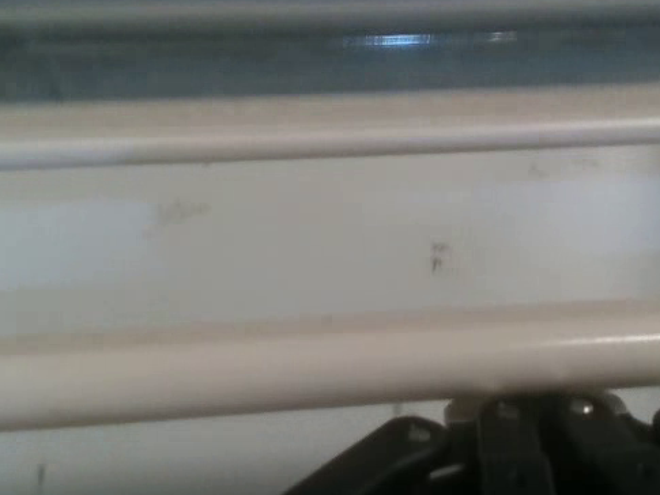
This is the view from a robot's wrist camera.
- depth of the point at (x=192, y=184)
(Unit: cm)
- 34.4 cm
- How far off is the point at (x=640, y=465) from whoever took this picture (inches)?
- 4.4 in
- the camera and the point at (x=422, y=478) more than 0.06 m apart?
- yep
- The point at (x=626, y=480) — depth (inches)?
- 4.2 in
